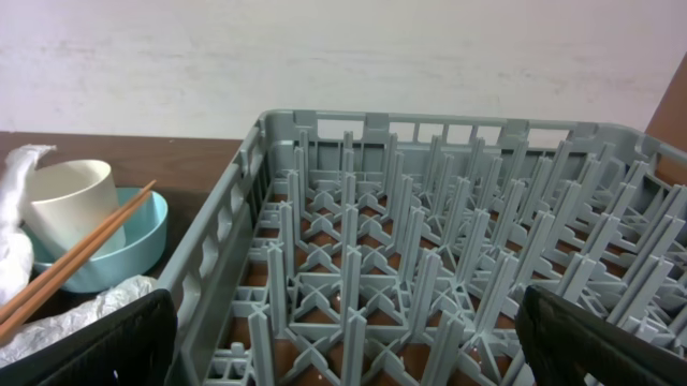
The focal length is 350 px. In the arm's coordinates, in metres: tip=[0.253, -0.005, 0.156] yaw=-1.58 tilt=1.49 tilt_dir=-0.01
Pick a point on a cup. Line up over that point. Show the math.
Cup: pixel (70, 198)
Going straight down, the gripper lands: below the image
Offset right in the image ≈ -0.213 m
Offset up in the image ≈ 0.168 m
Image right, in the arm's axes = (cos(yaw), sin(yaw)) = (cos(-1.58), sin(-1.58)) = (-0.009, -1.000)
Image up, in the arm's axes = (-sin(yaw), cos(yaw)) = (1.000, -0.009)
Move = offset right · image right + offset up · image up = -0.213 · (-0.009, -1.000) + 0.168 · (1.000, -0.009) = (0.170, 0.211) m
New position = tip + move = (0.253, -0.005) + (0.170, 0.211) = (0.423, 0.206) m
Length of the move = √(0.170² + 0.211²) = 0.271 m
Lined up before the move (within 0.02 m)? 0.271 ≥ 0.02, so no
